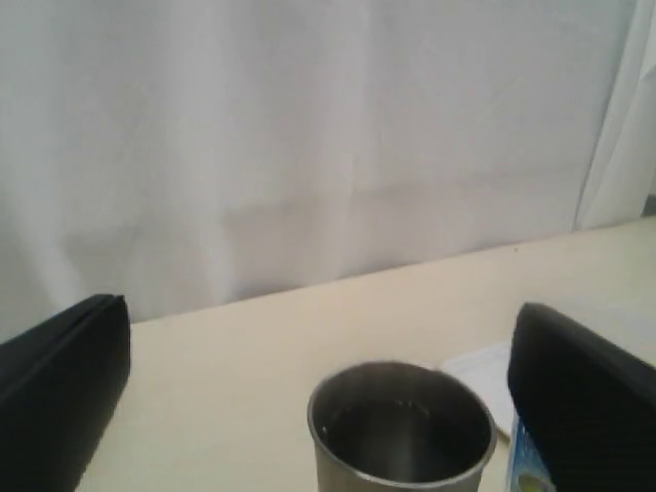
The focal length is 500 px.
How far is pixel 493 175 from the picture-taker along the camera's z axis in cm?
78.5

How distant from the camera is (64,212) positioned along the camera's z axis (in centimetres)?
53.2

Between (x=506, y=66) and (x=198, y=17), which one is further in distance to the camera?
(x=506, y=66)

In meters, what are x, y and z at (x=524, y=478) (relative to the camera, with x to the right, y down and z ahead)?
(0.115, 0.148, 0.295)

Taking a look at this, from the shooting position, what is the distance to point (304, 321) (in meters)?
0.61

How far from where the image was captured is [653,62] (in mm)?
819

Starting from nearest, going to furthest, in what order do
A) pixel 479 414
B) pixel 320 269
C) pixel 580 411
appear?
pixel 580 411 < pixel 479 414 < pixel 320 269

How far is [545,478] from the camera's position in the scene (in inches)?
11.06

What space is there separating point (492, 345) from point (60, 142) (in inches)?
19.59

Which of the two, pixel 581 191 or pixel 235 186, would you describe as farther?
pixel 581 191

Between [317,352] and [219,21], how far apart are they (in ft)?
1.21

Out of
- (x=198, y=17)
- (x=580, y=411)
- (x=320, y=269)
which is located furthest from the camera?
(x=320, y=269)

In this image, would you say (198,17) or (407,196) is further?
(407,196)

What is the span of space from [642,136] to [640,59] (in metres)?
0.14

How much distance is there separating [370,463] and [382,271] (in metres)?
0.47

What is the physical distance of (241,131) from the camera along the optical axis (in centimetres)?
58.8

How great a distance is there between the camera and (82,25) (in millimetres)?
484

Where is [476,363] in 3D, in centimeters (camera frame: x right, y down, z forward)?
(15.4, 14.4, 52.0)

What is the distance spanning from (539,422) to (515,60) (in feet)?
2.37

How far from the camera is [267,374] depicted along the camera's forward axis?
508 millimetres

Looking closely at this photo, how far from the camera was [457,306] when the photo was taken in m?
0.64

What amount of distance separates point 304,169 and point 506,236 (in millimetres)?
389

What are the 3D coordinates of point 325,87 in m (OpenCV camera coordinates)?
(-0.001, -0.167, 0.622)
